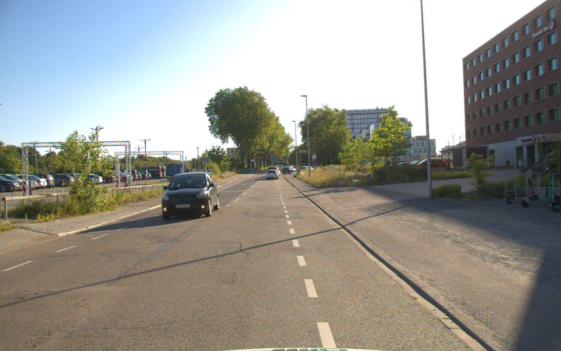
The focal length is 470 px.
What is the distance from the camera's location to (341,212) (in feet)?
53.0

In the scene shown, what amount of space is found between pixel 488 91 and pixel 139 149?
5909cm

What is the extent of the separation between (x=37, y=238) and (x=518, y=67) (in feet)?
231

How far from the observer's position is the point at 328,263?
7.82m

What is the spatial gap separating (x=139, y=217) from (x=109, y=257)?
8684 mm

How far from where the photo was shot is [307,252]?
887 cm

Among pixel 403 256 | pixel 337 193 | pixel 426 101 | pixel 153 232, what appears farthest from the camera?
pixel 337 193

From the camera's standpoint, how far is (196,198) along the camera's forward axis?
653 inches

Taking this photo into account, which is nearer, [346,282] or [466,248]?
[346,282]

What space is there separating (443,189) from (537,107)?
168ft

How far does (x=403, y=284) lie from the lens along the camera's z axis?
21.2ft

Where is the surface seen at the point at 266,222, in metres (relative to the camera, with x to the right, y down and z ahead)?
(-0.55, 1.34, 13.45)

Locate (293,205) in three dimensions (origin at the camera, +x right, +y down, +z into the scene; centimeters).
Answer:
(36, 129, 1967)

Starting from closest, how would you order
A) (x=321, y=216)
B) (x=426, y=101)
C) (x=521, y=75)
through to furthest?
(x=321, y=216) < (x=426, y=101) < (x=521, y=75)

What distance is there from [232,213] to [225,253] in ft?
24.9

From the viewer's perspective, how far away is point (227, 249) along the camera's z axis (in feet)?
29.8

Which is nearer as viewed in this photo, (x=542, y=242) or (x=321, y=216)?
(x=542, y=242)

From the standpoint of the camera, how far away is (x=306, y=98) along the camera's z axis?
48633 mm

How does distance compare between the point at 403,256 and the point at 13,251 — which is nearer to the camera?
the point at 403,256

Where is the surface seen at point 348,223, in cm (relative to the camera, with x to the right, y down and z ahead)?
(173, 133, 1297)

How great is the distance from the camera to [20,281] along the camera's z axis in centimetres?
676

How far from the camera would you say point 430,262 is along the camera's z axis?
25.0 ft

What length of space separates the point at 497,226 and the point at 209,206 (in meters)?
9.90
